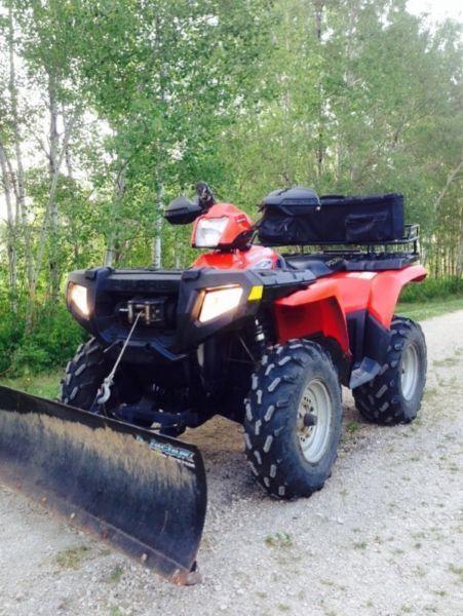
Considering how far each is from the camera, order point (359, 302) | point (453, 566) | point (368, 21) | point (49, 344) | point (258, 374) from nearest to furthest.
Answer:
point (453, 566)
point (258, 374)
point (359, 302)
point (49, 344)
point (368, 21)

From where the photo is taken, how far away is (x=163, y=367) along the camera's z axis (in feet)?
10.8

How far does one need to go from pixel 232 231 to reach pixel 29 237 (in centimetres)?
586

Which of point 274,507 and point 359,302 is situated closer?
point 274,507

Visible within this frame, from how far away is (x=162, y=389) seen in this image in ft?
11.5

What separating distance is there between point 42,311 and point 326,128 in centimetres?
1197

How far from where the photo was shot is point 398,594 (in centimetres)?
244

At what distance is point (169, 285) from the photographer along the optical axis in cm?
312

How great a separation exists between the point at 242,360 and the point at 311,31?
1776 centimetres

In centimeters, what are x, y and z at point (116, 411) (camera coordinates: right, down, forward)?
(-65, 58, 342)

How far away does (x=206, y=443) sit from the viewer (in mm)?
4355

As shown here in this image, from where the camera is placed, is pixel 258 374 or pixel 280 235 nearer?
pixel 258 374

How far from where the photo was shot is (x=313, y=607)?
235cm

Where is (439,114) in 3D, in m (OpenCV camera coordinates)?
(8.13, -7.55, 23.50)

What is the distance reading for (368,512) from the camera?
319cm

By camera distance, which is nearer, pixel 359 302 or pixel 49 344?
pixel 359 302

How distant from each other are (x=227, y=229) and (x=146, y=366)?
888mm

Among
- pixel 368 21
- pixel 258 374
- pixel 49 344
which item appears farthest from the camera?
pixel 368 21

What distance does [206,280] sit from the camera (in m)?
2.95

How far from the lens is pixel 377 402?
4.64 metres

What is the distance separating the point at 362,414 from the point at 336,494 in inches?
59.6

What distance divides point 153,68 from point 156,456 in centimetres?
742

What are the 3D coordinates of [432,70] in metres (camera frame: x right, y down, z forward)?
(7.29, -8.61, 21.84)
